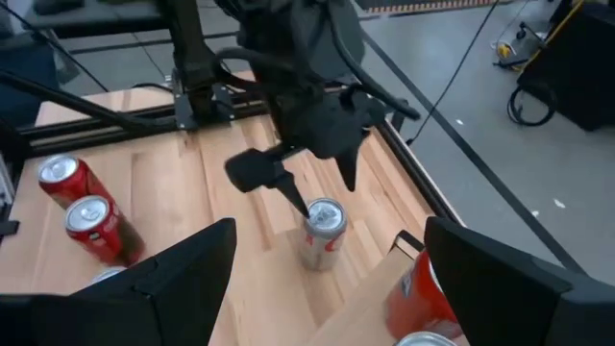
### To pick up the silver can, how wide is it across, in millimetres?
57 millimeters

